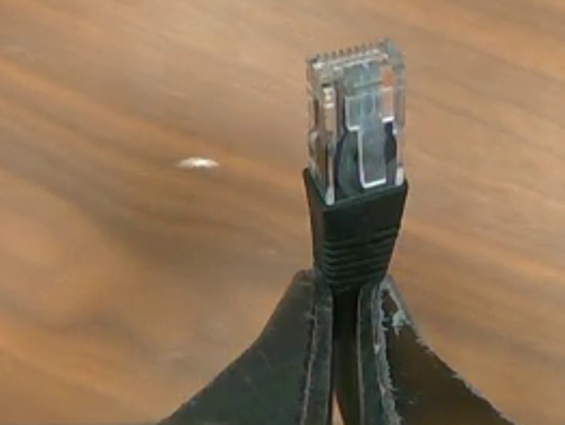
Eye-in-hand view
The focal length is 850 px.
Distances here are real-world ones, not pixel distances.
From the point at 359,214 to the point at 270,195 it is eighteen centimetres.
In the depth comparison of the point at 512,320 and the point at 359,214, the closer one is the point at 359,214.
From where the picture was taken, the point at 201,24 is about thirty-one centimetres away.
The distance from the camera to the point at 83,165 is thirty-two centimetres.
